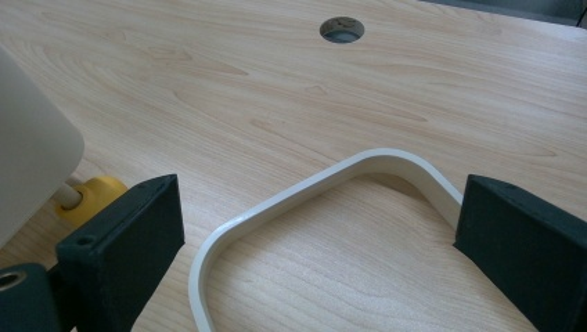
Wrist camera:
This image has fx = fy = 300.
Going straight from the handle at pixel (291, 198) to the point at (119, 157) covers 165 millimetres.
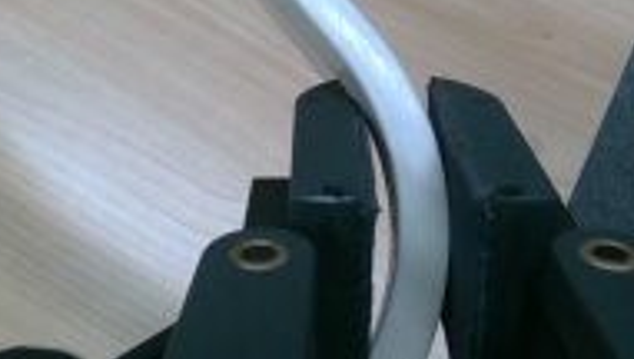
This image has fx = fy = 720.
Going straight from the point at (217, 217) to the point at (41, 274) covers 78 millimetres.
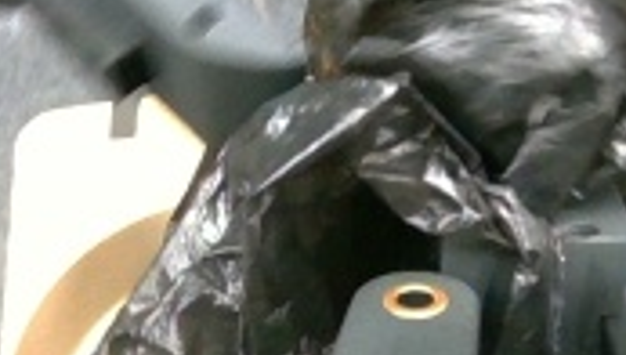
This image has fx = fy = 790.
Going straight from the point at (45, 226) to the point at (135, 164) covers 65 millimetres.
